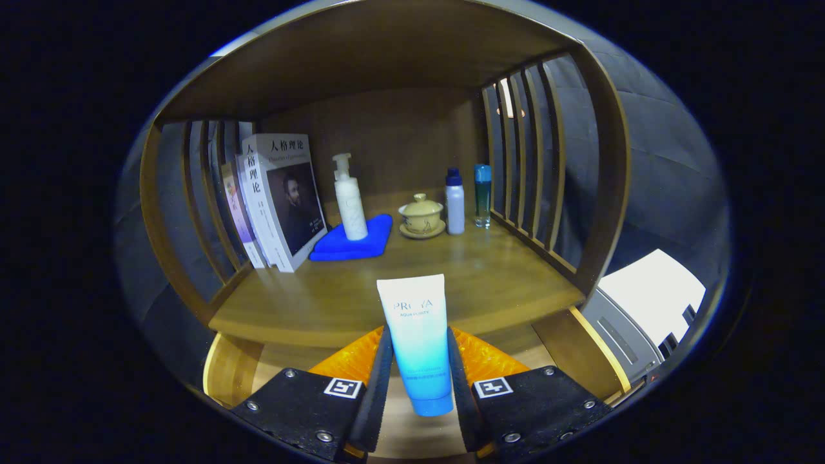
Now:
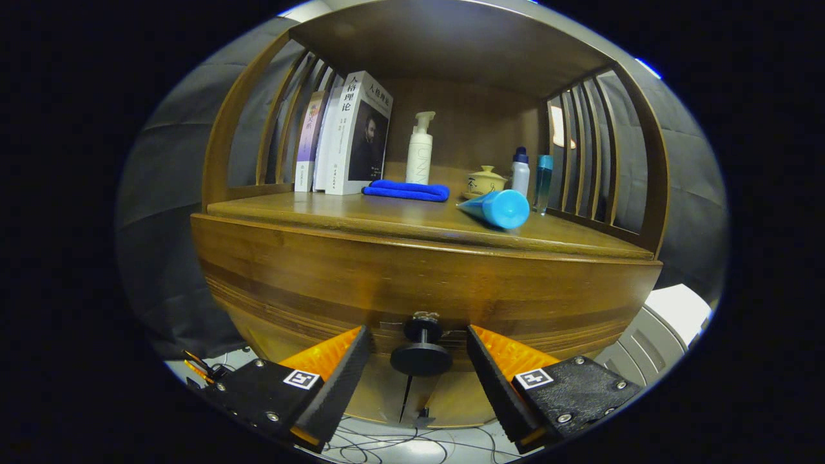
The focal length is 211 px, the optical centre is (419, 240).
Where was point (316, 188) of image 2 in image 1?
[270, 263]
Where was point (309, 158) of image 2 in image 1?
[251, 239]
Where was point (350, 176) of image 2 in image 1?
[293, 251]
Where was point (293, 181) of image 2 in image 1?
[249, 260]
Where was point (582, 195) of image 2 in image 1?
[524, 206]
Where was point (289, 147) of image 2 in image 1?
[229, 234]
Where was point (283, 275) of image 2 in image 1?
hidden
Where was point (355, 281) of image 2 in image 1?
hidden
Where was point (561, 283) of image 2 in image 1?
hidden
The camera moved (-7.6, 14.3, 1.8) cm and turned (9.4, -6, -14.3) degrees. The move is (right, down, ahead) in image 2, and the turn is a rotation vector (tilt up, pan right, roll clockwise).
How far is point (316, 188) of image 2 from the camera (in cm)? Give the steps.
Same point in image 1: (270, 263)
Lens distortion: too large to triangulate
Depth ≈ 33.0 cm
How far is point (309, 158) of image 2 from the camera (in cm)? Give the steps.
Same point in image 1: (251, 239)
Lens distortion: too large to triangulate
Depth ≈ 31.3 cm
